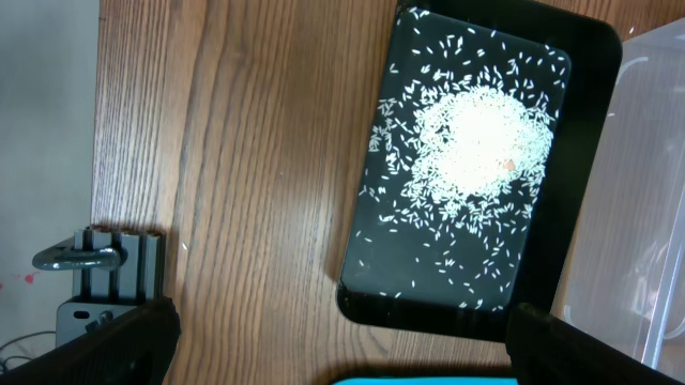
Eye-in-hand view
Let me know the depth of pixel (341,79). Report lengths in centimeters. I'd estimate 28.7 cm.
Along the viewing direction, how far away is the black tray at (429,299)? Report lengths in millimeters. Close to 321 mm.
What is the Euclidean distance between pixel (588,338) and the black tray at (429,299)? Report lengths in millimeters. Looks like 260 mm.
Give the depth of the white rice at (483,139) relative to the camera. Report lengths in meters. 0.306 m from the camera.
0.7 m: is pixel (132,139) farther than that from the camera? no
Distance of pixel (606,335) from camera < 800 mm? yes
